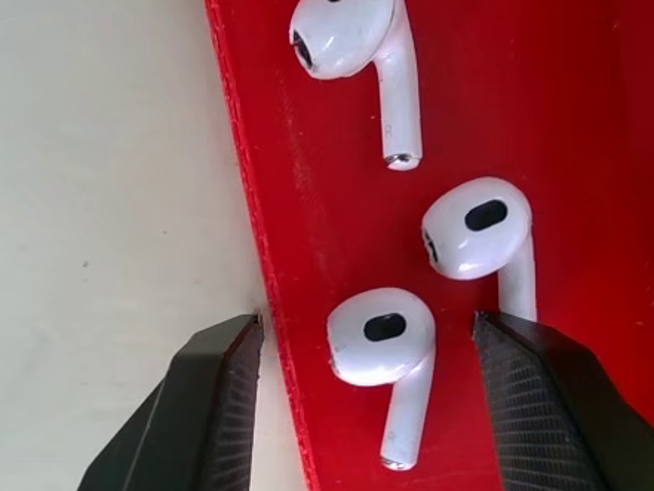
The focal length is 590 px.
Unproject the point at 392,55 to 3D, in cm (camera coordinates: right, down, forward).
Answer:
(1.1, -3.1, 9.8)

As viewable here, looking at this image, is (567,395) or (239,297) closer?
(567,395)

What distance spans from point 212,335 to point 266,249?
0.02 meters

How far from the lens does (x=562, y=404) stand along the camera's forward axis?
66 mm

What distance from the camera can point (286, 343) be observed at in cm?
10.5

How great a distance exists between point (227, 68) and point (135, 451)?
6.5 centimetres

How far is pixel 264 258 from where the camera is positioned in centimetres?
10.4

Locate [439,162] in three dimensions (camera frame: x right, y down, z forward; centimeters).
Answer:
(2.0, -1.5, 10.7)

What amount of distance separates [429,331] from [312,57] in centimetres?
4.9

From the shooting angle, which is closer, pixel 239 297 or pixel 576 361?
pixel 576 361

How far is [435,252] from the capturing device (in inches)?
4.00

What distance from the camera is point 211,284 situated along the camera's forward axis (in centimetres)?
10.9

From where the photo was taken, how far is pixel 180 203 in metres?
0.11

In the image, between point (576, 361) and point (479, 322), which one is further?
point (479, 322)

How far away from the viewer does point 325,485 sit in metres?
0.10

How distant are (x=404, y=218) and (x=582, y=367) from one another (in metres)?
0.04

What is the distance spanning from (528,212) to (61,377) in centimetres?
8.9

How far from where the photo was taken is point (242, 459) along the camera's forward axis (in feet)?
0.26

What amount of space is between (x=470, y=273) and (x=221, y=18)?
6.0cm

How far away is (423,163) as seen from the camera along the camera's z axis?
0.350 feet

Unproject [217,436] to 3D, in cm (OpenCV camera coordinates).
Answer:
(-1.3, 2.2, 6.7)
